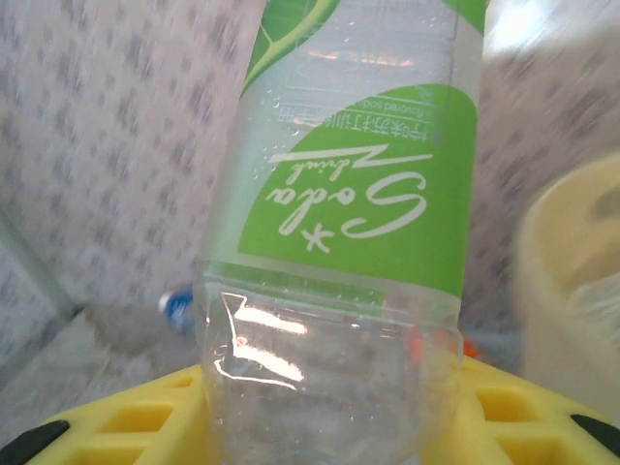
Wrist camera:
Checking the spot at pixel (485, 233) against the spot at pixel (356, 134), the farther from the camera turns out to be the spot at pixel (485, 233).
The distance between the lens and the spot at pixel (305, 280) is 67 millimeters.
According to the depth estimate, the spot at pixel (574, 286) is 312 millimeters from the camera.
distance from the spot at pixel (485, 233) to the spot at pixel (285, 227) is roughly 443 millimeters
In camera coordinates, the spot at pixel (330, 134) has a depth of 74 millimeters.
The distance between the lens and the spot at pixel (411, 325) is 66 millimeters.
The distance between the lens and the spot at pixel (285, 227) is 70 millimeters.
